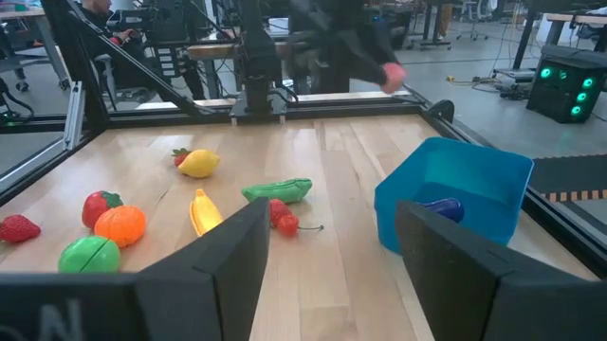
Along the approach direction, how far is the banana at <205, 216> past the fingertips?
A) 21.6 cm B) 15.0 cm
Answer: A
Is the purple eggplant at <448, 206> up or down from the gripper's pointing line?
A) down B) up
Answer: A
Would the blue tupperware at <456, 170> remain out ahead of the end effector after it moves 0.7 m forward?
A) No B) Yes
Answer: A
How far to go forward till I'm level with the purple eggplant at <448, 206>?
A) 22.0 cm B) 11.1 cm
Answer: A
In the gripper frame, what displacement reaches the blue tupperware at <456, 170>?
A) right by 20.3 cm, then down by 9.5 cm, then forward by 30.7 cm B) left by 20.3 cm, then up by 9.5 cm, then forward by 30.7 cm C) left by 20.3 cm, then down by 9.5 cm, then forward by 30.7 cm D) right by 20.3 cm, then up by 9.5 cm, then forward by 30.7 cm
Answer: A
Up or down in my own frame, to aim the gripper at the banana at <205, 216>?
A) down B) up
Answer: A
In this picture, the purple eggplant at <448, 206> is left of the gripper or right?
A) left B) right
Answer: B
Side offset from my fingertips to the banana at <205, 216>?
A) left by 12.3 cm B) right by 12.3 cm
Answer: A
